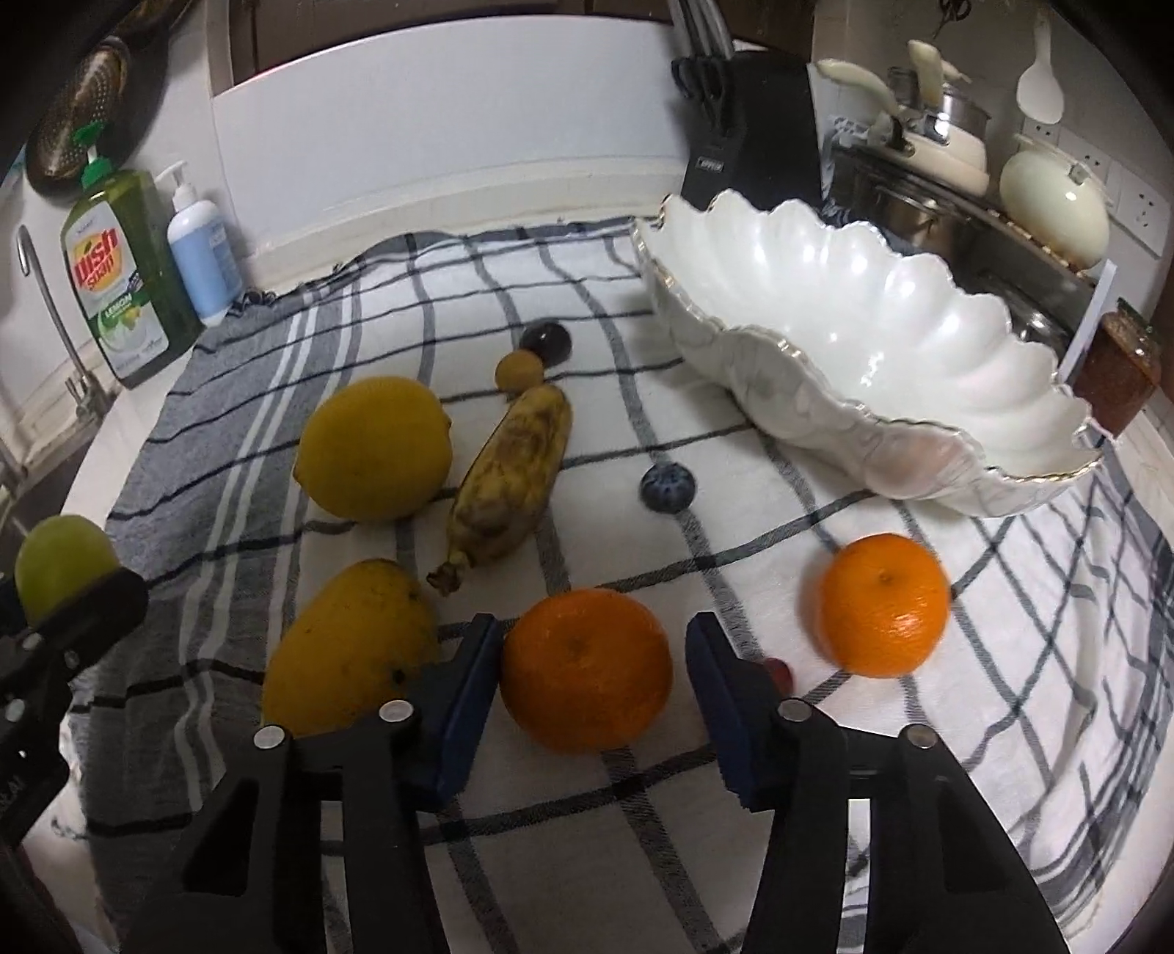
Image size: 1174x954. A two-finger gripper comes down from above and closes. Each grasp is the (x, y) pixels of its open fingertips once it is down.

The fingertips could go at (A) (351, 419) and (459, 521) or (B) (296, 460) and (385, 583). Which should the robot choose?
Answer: A

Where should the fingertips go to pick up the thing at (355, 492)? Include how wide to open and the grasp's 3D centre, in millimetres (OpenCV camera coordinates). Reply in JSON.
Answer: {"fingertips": [[281, 487], [482, 465]], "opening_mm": 88, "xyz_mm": [-84, -10, 156]}

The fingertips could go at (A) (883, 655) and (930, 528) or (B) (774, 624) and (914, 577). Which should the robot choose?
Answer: B

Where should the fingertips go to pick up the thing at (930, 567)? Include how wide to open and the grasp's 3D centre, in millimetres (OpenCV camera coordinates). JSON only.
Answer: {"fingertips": [[804, 549], [919, 701]], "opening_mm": 71, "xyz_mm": [92, 41, 130]}

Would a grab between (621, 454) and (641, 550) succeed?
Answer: No

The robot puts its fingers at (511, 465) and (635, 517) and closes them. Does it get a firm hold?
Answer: No

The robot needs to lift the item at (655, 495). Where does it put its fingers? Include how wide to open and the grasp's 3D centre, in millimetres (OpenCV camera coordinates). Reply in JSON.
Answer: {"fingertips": [[613, 484], [719, 506]], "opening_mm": 42, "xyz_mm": [28, -4, 173]}

